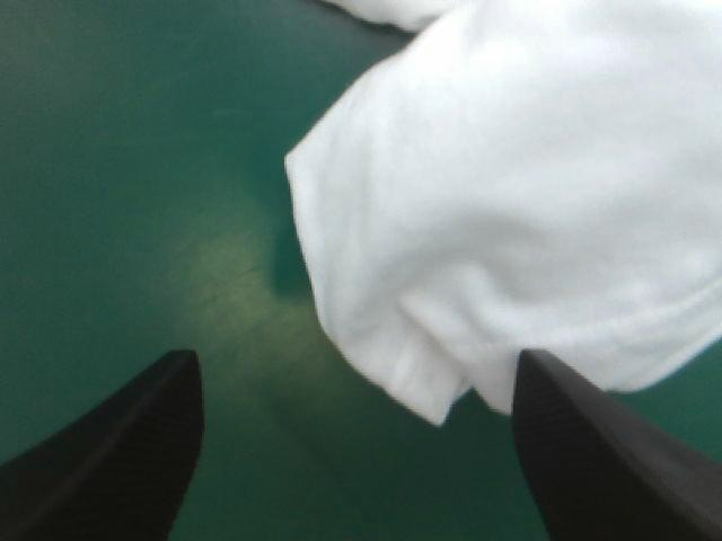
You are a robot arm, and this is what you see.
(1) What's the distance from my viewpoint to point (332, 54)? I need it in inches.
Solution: Maybe 5.4 inches.
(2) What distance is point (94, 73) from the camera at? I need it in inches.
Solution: Looks like 5.7 inches.
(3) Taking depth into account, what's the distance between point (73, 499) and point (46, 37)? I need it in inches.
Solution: 4.7 inches or so.
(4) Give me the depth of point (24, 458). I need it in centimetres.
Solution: Estimated at 7.7 centimetres.
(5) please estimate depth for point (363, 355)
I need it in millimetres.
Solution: 139 millimetres, roughly.
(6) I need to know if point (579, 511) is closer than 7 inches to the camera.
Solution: Yes
